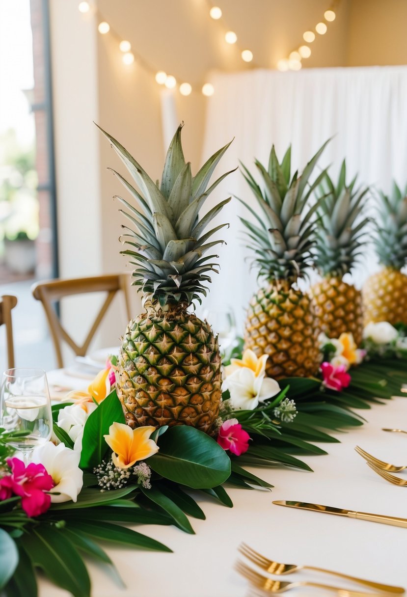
(1) Tell me the distance from the viewpoint to the large glossy leaf at (191,458).
[A] 92 centimeters [B] 43 centimeters
Solution: [A]
(2) Which object, the gold fork at (295,568) or the green pineapple at (169,292), has more distance to the camera?
[A] the green pineapple [B] the gold fork
Solution: [A]
(3) Hey, which is nearer the camera, point (380,353) or point (176,415)?
[A] point (380,353) [B] point (176,415)
Solution: [B]
